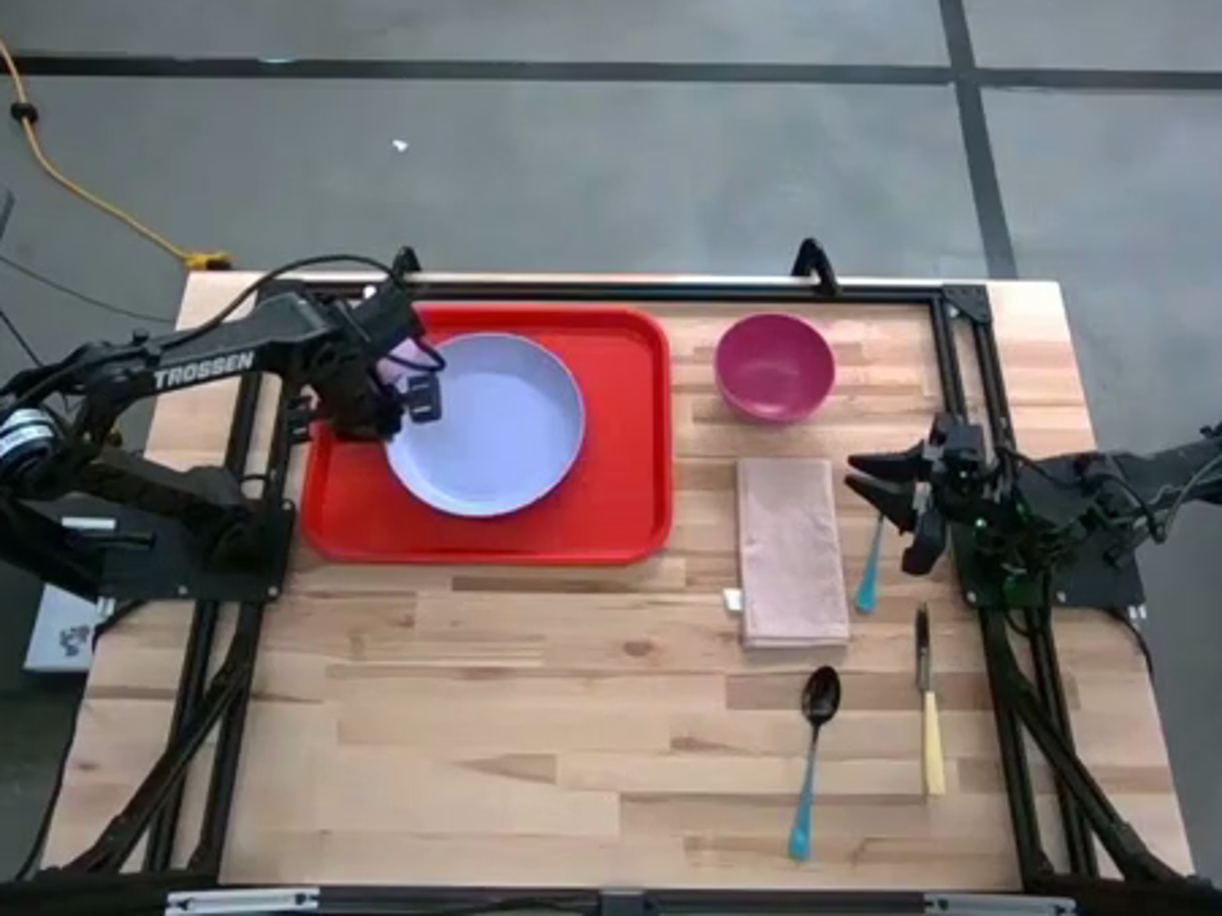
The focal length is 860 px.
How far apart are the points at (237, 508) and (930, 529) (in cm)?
69.7
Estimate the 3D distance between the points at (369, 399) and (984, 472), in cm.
62.5
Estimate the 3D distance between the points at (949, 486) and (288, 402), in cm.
71.4
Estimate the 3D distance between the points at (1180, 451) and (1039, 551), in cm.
16.5
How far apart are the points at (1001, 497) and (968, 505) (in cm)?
3.1
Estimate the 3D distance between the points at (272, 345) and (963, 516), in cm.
67.6
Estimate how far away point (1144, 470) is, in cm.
83.5
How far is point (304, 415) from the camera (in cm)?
96.8
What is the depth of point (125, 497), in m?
0.790
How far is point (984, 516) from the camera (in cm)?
83.9
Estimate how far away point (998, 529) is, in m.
0.842
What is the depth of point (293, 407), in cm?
97.4
